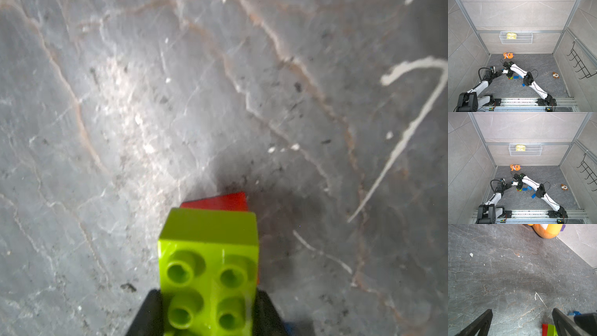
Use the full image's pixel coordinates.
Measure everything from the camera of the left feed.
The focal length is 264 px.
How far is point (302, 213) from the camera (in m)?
0.114
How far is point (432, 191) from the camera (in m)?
0.102
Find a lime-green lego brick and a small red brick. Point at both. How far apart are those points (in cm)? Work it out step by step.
Lime-green lego brick: pixel (208, 282), depth ≈ 8.4 cm
Small red brick: pixel (225, 202), depth ≈ 11.5 cm
Difference in the image plane ≈ 1.9 cm
Depth difference = 11.5 - 8.4 = 3.1 cm
Total distance = sqrt(difference in the image plane^2 + depth difference^2) = sqrt(1.9^2 + 3.1^2) = 3.6 cm
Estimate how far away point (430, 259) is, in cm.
11.0
